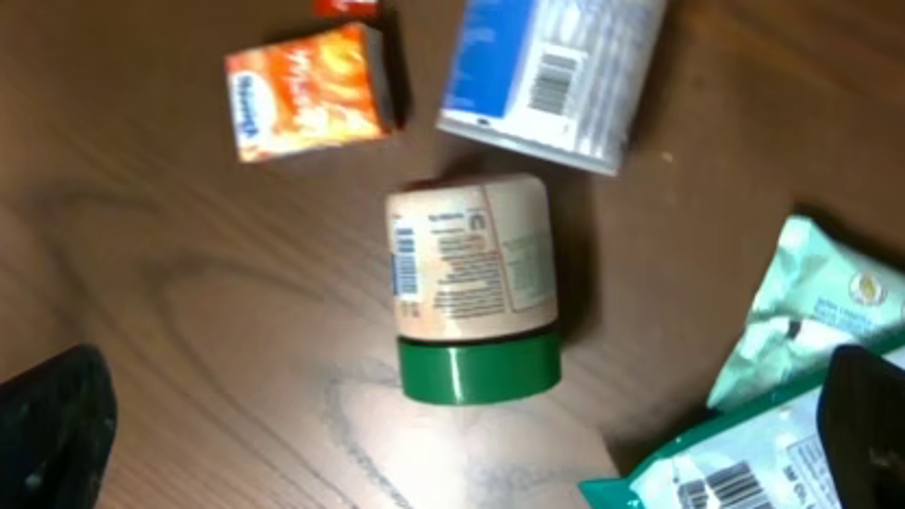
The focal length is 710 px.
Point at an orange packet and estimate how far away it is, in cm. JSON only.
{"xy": [312, 101], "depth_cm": 32.2}
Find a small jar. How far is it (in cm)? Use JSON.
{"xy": [470, 225], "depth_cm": 26.2}
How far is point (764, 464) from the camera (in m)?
0.261
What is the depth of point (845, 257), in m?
0.268
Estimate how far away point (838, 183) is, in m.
0.289
